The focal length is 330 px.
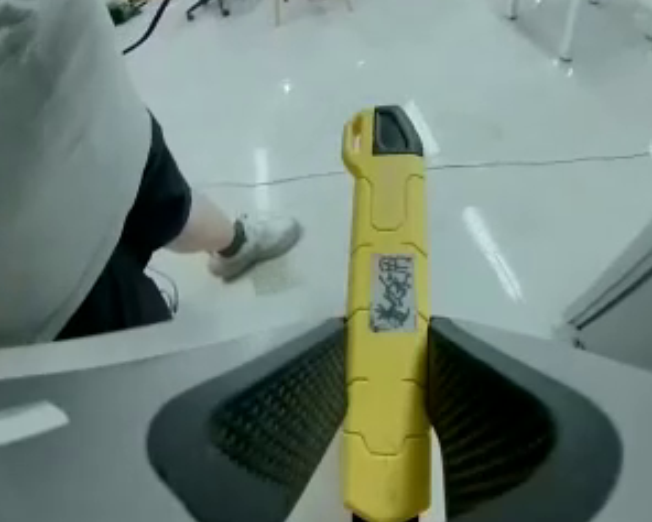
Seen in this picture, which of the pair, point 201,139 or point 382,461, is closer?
point 382,461

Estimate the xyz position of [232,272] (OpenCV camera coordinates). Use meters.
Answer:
(-0.292, 0.040, 1.080)

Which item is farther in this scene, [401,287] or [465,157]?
[465,157]

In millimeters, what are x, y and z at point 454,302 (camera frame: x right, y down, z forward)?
(347, 127, 897)

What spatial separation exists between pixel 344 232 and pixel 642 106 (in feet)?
4.532

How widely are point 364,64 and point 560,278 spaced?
4.320 ft

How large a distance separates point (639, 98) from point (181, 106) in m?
2.332

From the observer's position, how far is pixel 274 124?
1.409 m

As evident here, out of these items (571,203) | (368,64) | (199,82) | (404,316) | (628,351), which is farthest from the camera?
(199,82)

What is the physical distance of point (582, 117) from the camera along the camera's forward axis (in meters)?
0.993

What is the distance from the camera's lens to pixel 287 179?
49.05 inches

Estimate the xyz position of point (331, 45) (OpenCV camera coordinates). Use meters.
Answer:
(-0.010, -1.192, 1.615)

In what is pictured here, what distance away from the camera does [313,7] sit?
1.919 meters

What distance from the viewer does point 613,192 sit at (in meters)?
0.855

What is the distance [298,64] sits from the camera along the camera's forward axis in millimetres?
1596

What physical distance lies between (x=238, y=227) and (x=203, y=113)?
96.4 cm

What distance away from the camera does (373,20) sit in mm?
1646

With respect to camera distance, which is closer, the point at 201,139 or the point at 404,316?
the point at 404,316

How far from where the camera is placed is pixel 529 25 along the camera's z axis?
1.305 metres

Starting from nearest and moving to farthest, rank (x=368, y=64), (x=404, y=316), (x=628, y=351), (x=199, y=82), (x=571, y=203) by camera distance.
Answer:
(x=404, y=316)
(x=628, y=351)
(x=571, y=203)
(x=368, y=64)
(x=199, y=82)

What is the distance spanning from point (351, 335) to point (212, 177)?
1380 mm

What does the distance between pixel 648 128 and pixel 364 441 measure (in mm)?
1572

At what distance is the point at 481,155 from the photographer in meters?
1.061
